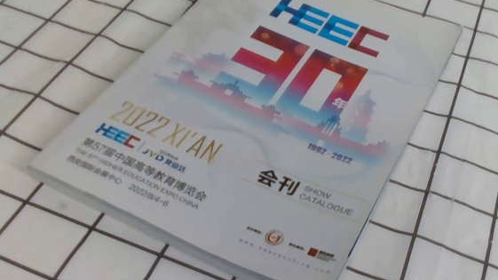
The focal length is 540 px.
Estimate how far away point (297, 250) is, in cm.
34.3
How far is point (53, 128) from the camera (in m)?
0.40
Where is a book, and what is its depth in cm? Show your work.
Location: (247, 143)
Opposite edges: (146, 52), (389, 173)
Apparent span = √((389 − 146)² + (173 − 52)²) = 271 px
Real span ≈ 21.5 cm
Depth = focal length × real span ÷ apparent span = 540 × 21.5 ÷ 271 = 42.8 cm
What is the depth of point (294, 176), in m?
0.38
